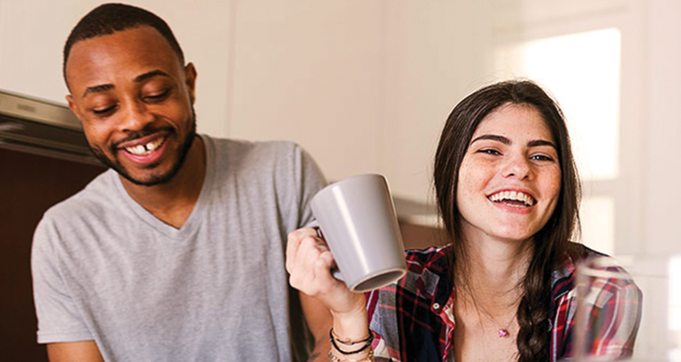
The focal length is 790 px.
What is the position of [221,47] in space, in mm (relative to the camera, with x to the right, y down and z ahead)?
(-336, -375, 2223)

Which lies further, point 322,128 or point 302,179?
point 322,128

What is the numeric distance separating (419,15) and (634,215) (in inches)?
43.7

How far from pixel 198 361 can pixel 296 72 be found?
1.35 meters

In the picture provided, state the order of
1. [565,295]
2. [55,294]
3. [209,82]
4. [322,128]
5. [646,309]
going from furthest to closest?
[322,128] → [209,82] → [55,294] → [565,295] → [646,309]

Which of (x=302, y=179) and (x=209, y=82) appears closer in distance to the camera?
(x=302, y=179)

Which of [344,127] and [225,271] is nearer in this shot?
[225,271]

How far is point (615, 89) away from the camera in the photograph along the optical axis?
2672 mm

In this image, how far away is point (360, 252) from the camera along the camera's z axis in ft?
2.53

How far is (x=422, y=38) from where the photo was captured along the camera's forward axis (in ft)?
10.1

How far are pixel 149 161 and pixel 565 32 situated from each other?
6.44 ft

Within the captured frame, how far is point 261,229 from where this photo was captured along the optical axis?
1.41m

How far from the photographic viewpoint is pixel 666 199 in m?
2.56

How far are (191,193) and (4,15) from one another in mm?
642

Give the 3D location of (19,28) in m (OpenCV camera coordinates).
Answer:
(-0.69, -0.33, 1.69)

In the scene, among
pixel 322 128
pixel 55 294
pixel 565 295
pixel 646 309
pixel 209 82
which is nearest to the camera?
pixel 646 309

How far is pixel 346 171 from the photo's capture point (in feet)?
8.91

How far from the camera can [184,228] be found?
1.35 m

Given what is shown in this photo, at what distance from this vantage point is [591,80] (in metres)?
2.72

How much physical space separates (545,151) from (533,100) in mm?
105

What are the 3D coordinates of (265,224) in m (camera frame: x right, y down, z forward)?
(-0.13, 0.08, 1.42)

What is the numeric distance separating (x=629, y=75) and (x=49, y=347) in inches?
81.7

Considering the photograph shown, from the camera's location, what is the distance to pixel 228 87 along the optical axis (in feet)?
7.38
